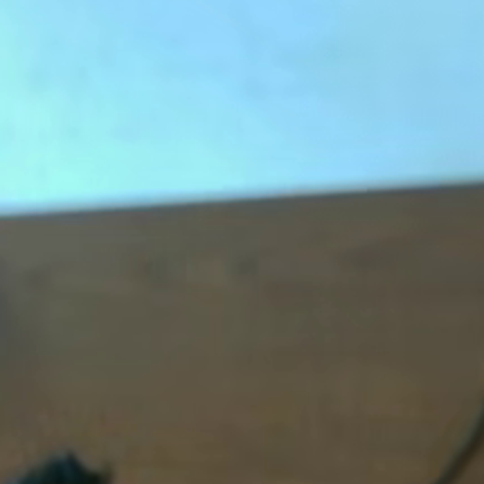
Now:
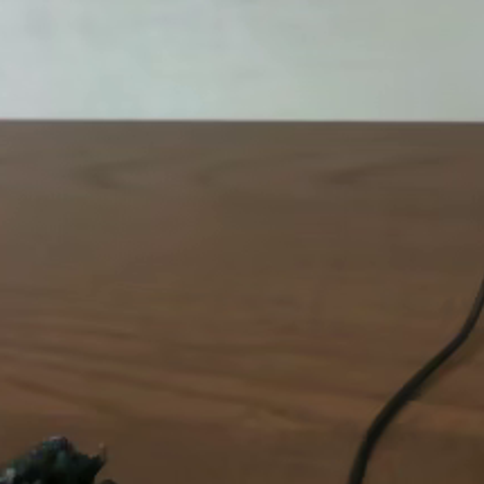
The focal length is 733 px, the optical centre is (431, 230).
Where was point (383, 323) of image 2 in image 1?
[414, 416]
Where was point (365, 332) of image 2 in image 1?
[401, 426]
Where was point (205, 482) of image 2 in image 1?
out of view
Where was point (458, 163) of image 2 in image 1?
[459, 233]
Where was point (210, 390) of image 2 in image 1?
out of view
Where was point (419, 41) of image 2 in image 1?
[414, 120]
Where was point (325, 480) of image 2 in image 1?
out of view
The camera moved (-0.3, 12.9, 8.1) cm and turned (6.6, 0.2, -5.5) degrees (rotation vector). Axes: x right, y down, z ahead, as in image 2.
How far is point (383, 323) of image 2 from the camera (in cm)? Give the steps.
Same point in image 1: (414, 416)
Lens distortion: small
With the camera's turn undone = (414, 416) rotated by (-6.6, -0.2, 5.5) degrees = (388, 506)
Shift in y = 506 - 323 = 183 px
Pixels from centre = 506 - 230 = 276 px
Depth = (focal length * move down - pixels from centre * move ahead) / shift = (733 * 12.9 - 276 * 8.1) / 183 = (9455.7 - 2235.6) / 183 = 7220.1 / 183 = 39.5 cm
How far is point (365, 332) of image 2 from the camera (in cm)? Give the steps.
Same point in image 1: (401, 426)
Lens distortion: small
With the camera's turn undone = (401, 426) rotated by (-6.6, -0.2, 5.5) degrees = (374, 516)
Shift in y = 516 - 332 = 184 px
Pixels from centre = 516 - 230 = 286 px
Depth = (focal length * move down - pixels from centre * move ahead) / shift = (733 * 12.9 - 286 * 8.1) / 184 = (9455.7 - 2316.6) / 184 = 7139.1 / 184 = 38.8 cm
